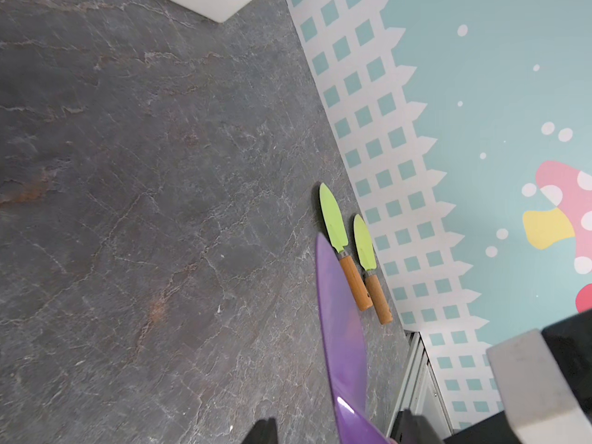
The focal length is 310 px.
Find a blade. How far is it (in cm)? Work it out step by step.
Position in the image: (333, 218)
Opposite edges: (323, 183), (341, 250)
Apparent span = √((341 − 323)² + (250 − 183)²) = 69 px
Real span ≈ 10.2 cm
Distance = focal length × real span / apparent span = 310 × 10.2 / 69 = 45.8 cm
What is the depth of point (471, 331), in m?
0.672
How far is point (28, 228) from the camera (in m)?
0.182
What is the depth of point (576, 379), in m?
0.092
